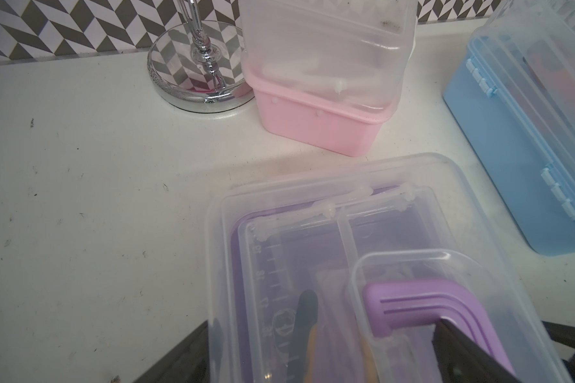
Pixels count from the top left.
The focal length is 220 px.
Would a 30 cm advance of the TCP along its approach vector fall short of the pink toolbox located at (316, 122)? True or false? False.
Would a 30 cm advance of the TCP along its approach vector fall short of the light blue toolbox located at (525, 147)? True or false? False.
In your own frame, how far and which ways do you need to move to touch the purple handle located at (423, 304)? Right 4.3 cm / up 1.7 cm / back 0.5 cm.
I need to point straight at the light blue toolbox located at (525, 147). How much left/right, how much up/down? Right 23.2 cm / up 2.9 cm.
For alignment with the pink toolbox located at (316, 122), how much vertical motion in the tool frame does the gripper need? Up 5.0 cm.
